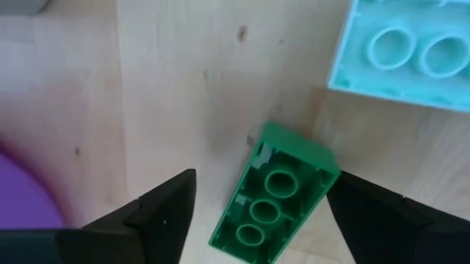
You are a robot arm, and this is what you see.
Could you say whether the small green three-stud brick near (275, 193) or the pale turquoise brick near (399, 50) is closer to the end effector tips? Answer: The small green three-stud brick.
